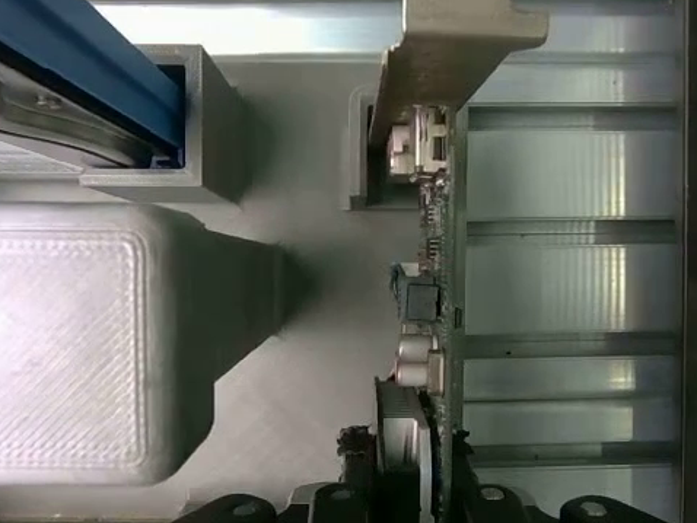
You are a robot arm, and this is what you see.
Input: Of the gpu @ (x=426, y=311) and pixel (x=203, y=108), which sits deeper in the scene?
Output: Pixel (x=203, y=108)
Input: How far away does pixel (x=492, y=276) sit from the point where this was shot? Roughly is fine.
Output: 0.20 m
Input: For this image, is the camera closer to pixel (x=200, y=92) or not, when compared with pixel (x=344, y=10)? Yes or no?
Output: Yes
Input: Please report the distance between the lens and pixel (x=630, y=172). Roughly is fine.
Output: 0.20 m
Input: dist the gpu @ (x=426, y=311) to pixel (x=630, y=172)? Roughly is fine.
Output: 0.11 m
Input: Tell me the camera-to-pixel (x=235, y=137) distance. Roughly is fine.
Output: 0.19 m
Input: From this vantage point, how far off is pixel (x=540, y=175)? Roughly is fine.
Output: 0.20 m
